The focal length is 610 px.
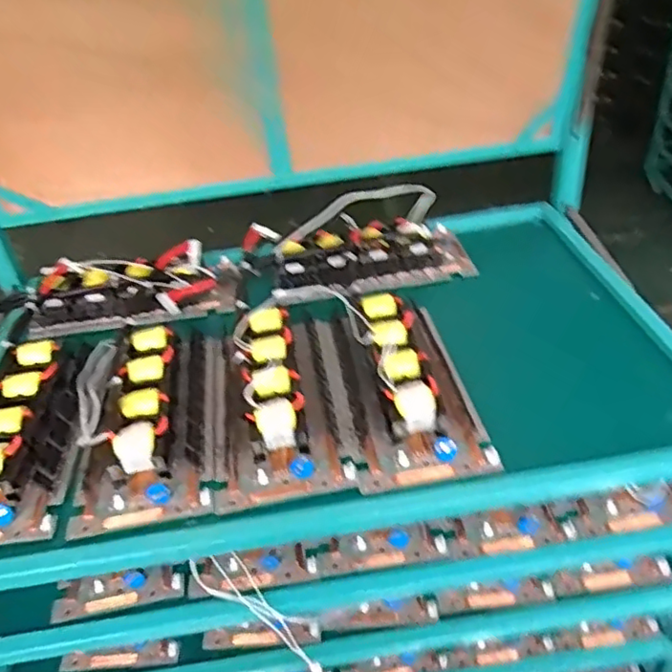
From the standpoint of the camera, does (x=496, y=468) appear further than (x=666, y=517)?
No

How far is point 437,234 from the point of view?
94.0cm

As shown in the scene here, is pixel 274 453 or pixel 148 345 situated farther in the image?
pixel 148 345

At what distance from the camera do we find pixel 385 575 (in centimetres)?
63.3

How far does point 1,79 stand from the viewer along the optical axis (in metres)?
0.88

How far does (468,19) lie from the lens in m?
1.00

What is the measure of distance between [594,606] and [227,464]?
47.3 centimetres

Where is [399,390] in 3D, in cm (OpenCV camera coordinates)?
(6.4, 5.5, 61.9)

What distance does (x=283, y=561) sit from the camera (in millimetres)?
655

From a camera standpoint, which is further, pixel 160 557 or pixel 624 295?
pixel 624 295

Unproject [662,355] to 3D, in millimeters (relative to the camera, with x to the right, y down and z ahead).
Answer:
(359, 21, 668)

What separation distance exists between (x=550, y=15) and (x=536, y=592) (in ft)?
2.98

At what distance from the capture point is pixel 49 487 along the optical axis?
603mm

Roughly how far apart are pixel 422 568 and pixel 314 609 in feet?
0.39

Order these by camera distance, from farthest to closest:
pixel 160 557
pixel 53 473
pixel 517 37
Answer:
1. pixel 517 37
2. pixel 53 473
3. pixel 160 557

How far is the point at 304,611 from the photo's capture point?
618 millimetres

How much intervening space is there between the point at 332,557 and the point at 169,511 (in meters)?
0.18

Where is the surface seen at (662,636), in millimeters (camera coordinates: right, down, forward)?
(416, 382, 775)

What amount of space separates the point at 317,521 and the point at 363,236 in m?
0.44

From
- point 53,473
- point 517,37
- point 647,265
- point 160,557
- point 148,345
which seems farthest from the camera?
point 647,265

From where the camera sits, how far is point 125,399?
0.64m

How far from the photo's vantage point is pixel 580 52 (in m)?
0.80

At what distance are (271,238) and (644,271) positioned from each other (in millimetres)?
1652
